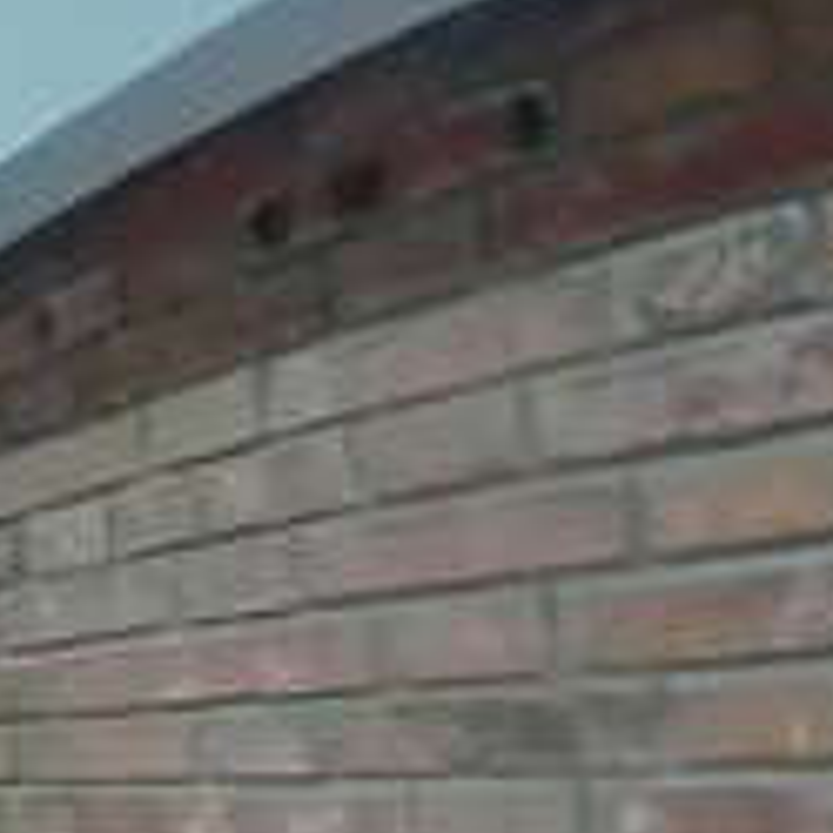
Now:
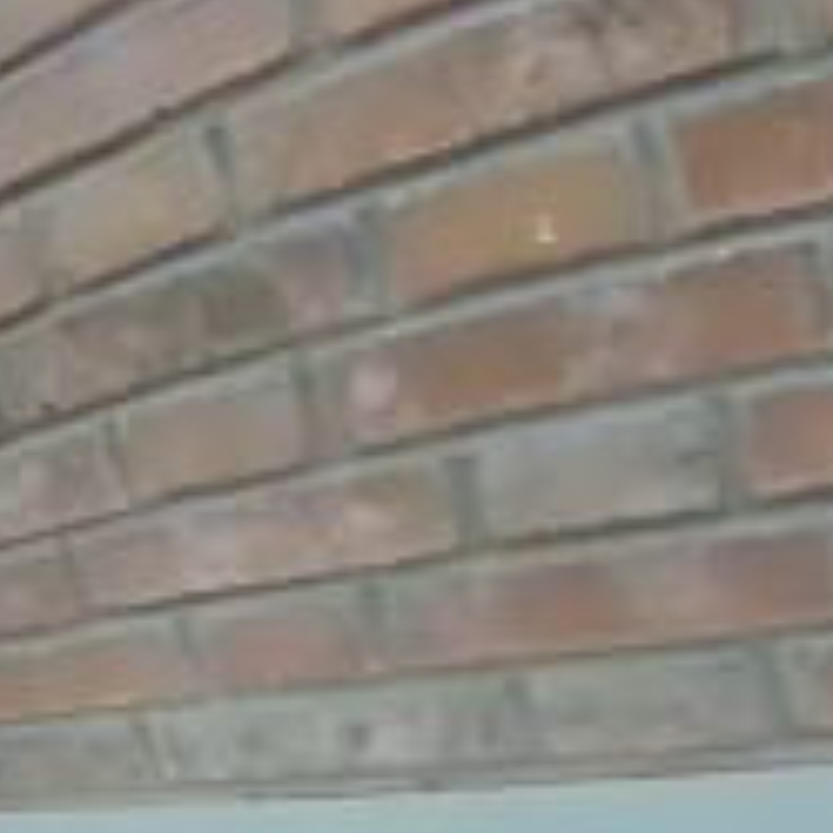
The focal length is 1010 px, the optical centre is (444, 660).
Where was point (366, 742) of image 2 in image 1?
out of view
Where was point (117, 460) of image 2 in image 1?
[413, 821]
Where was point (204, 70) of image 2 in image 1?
[550, 550]
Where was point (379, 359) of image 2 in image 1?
[646, 800]
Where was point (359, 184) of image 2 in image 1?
[656, 666]
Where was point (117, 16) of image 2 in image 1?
[488, 490]
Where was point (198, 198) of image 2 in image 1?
[525, 644]
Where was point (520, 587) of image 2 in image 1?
out of view
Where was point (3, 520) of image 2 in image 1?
out of view
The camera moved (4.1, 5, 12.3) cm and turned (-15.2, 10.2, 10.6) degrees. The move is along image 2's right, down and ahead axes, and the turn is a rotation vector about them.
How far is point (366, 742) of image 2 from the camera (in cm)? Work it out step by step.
Same point in image 1: out of view, so can't triangulate
Estimated depth ≈ 53.7 cm
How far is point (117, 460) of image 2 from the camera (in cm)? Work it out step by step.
Same point in image 1: (413, 821)
Lens distortion: too large to triangulate
Estimated depth ≈ 50.3 cm
